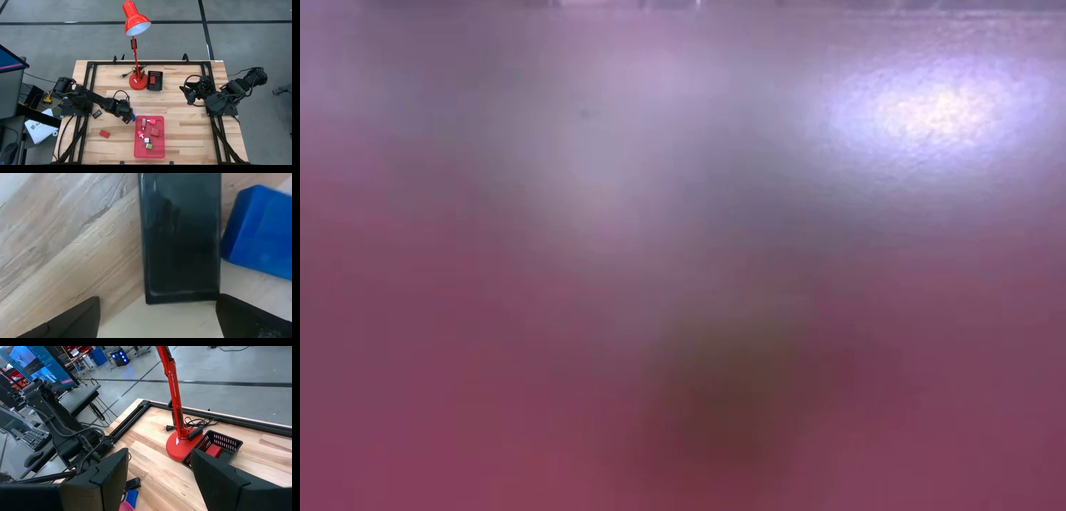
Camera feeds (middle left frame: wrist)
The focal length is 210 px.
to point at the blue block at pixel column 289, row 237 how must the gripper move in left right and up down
right by 2.2 in; up by 1.4 in
